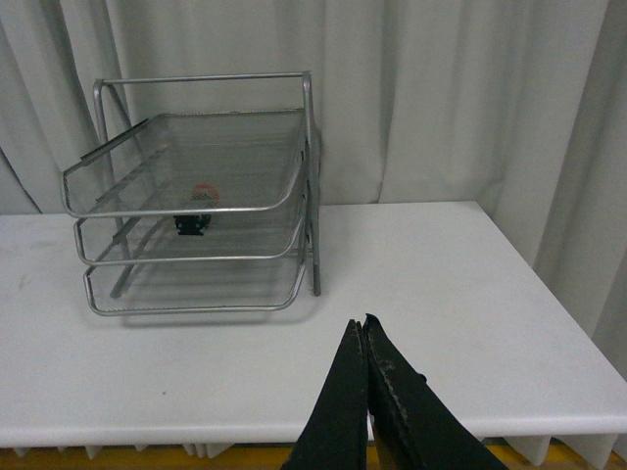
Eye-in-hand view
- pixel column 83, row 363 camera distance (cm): 43.9
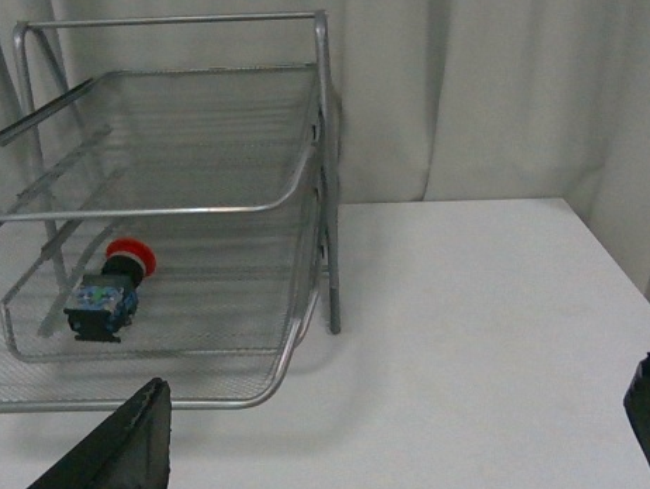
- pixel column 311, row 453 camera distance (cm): 41.0
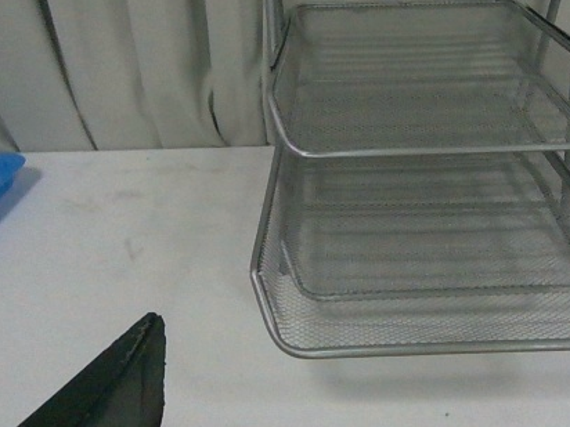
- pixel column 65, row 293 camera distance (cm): 53.0
